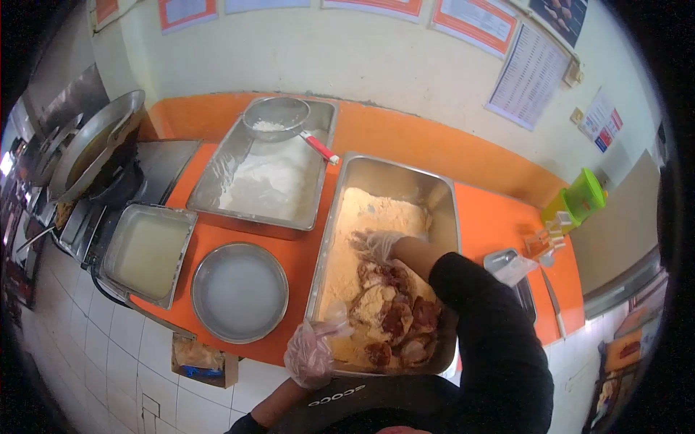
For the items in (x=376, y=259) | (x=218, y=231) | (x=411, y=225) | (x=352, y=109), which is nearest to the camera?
(x=376, y=259)

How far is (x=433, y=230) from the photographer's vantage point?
1.976 ft

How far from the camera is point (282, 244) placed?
54.9 cm

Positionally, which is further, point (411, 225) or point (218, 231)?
point (411, 225)

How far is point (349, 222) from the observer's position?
63.5 cm

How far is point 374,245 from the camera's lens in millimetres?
510

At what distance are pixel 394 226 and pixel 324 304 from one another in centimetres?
30.3

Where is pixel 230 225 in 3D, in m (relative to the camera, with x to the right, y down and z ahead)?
(-0.282, 0.027, 0.562)

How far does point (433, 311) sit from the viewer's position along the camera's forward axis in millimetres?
450

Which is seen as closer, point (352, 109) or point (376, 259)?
point (376, 259)

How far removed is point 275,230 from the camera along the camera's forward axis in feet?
1.83

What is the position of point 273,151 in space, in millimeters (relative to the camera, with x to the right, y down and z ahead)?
(-219, -238, 776)

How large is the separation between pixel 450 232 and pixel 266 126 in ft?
2.25

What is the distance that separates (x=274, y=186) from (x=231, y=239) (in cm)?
20.0

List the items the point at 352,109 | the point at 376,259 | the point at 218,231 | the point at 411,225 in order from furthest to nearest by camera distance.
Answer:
the point at 352,109, the point at 411,225, the point at 218,231, the point at 376,259

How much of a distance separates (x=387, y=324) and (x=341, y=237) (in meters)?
0.26

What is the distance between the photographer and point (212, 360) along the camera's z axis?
831 millimetres

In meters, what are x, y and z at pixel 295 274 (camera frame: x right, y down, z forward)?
(-0.094, 0.146, 0.537)

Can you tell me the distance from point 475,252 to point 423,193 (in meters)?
0.30

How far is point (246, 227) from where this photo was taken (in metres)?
0.56

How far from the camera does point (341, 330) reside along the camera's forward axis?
303 mm

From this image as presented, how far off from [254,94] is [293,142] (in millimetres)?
263

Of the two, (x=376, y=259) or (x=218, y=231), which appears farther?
(x=218, y=231)
